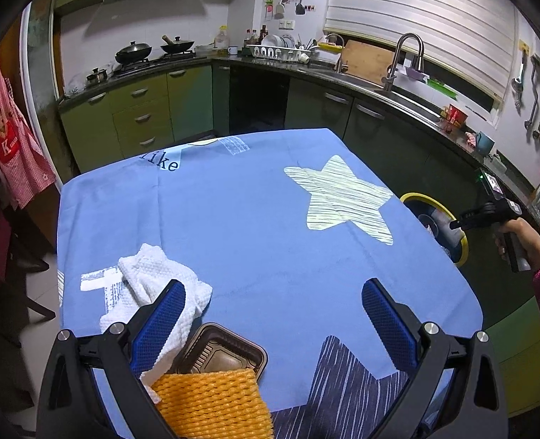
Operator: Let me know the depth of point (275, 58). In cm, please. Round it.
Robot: Its depth is about 126 cm.
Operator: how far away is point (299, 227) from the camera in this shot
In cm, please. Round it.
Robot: Estimated at 31 cm.
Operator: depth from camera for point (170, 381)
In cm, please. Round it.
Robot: Roughly 12 cm.
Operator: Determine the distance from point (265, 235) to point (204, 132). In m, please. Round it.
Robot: About 1.84 m, straight-line.
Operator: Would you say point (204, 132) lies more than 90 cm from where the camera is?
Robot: yes
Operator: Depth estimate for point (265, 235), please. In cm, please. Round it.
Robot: Its depth is about 29 cm.
